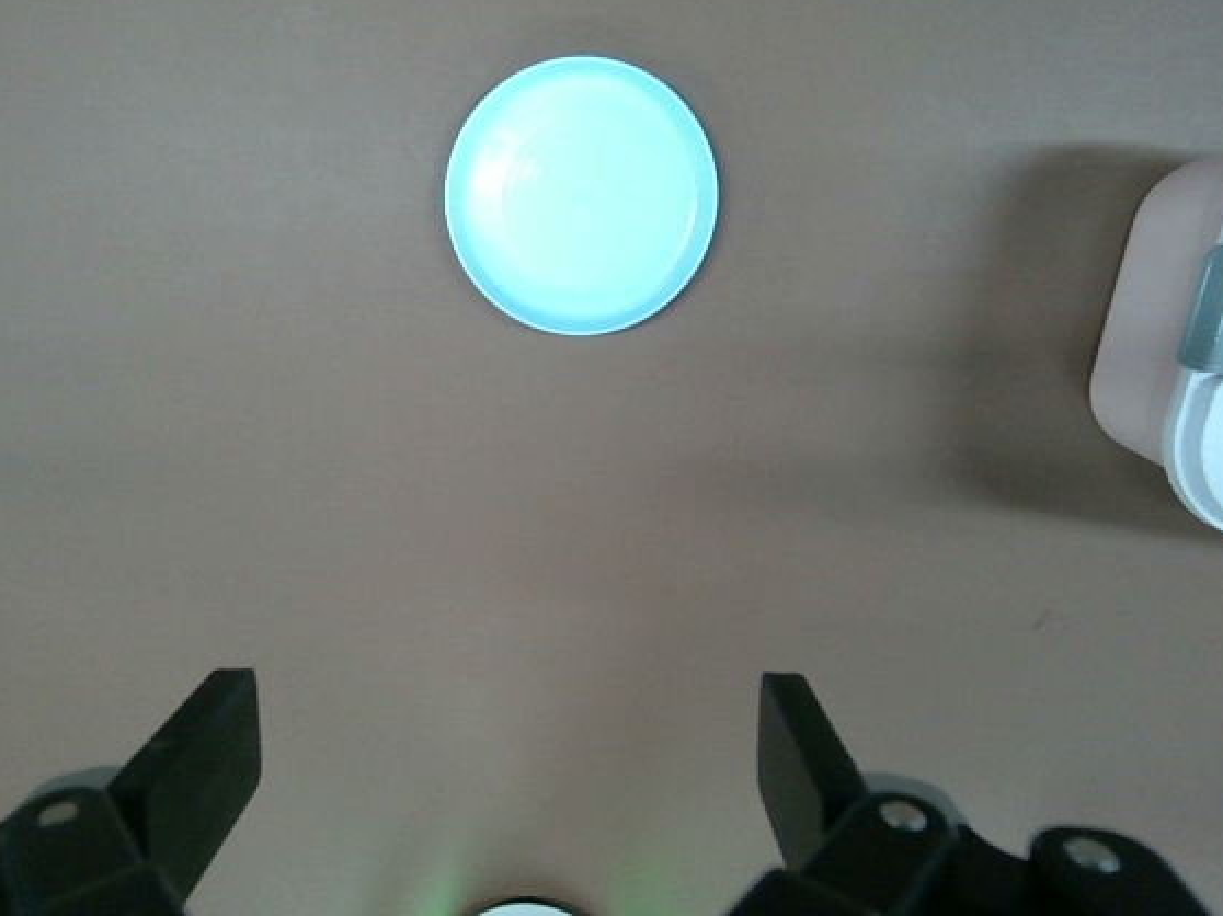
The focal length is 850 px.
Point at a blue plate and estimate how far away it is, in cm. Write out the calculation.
Location: (581, 169)
Edges: (581, 58), (581, 334)
Apparent size = 334 - 58 = 276 px
True size ≈ 18.3 cm
Distance from the camera = focal length * true size / apparent size = 850 * 18.3 / 276 = 56.4 cm
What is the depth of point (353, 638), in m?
0.665
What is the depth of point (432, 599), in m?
0.654
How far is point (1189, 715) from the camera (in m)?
0.629
